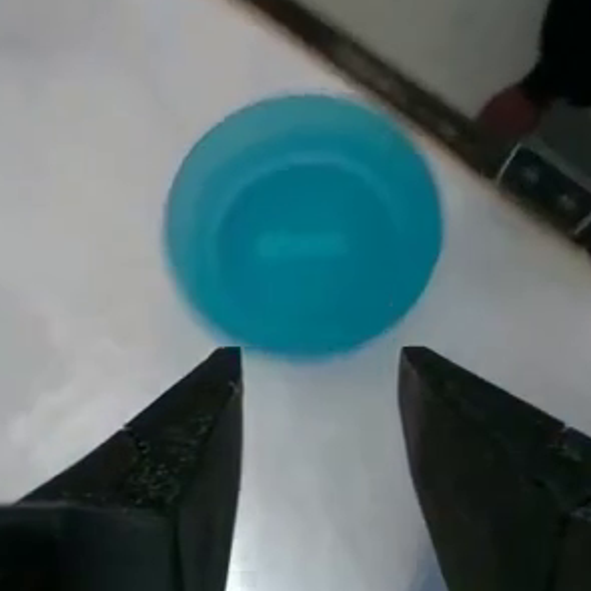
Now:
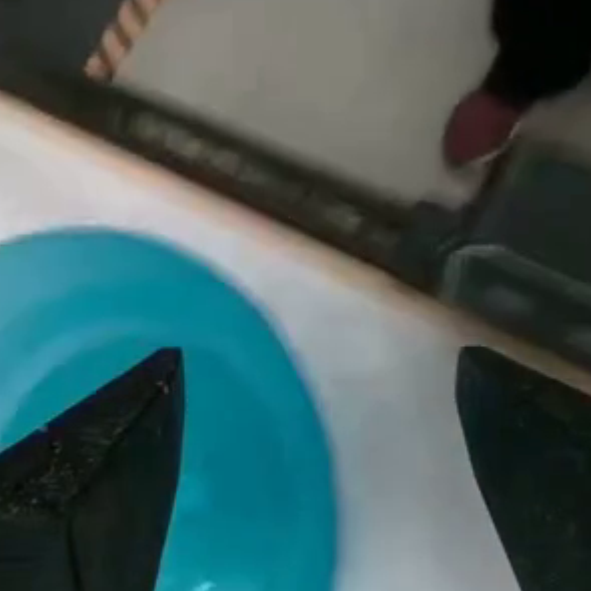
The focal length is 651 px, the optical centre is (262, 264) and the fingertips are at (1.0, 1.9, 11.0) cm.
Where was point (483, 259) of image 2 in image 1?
[527, 148]
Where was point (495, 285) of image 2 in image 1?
[529, 164]
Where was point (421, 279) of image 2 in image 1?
[487, 170]
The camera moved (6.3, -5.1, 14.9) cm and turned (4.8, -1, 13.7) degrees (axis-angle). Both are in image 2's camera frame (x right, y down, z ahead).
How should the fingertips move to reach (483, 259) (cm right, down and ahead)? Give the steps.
Match in image 1: (527, 148)
Lens distortion: small
With the camera's turn undone = (527, 148) rotated by (-4.8, 1, -13.7) degrees = (508, 142)
Shift in y = 142 − 259 = -117 px
Pixels from centre = 142 − 264 = -122 px
Depth = (focal length × move down − pixels from centre × move ahead) / shift = (651 × (-5.1) − (-122) × 14.9) / (-117) = (-3320.1 − (-1817.8)) / (-117) = -1502.3 / (-117) = 12.8 cm
Right of the camera = (x − centre x) × depth / focal length = (483 − 262) × 12.8 / 651 = 4.3 cm
Down from the camera = (y − centre y) × depth / focal length = (259 − 264) × 12.8 / 651 = -0.1 cm
From the fingertips = (right, down, depth) − fingertips = (4.3, -0.1, 12.8) − (1.0, 1.9, 11.0) = (3.3, -2.0, 1.8) cm
Is that point where the fingertips would close? no
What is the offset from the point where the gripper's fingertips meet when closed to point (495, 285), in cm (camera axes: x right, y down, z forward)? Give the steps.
Match in image 1: (529, 164)
Lens distortion: small
With the camera's turn undone = (529, 164) rotated by (-4.8, 1, -13.7) degrees = (514, 157)
Shift in y = 157 − 285 = -128 px
Pixels from centre = 157 − 264 = -107 px
Depth = (focal length × move down − pixels from centre × move ahead) / shift = (651 × (-5.1) − (-107) × 14.9) / (-128) = (-3320.1 − (-1594.3)) / (-128) = -1725.8 / (-128) = 13.5 cm
Right of the camera = (x − centre x) × depth / focal length = (495 − 262) × 13.5 / 651 = 4.8 cm
Down from the camera = (y − centre y) × depth / focal length = (285 − 264) × 13.5 / 651 = 0.4 cm
From the fingertips = (right, down, depth) − fingertips = (4.8, 0.4, 13.5) − (1.0, 1.9, 11.0) = (3.8, -1.5, 2.5) cm
Is that point where the fingertips would close? no
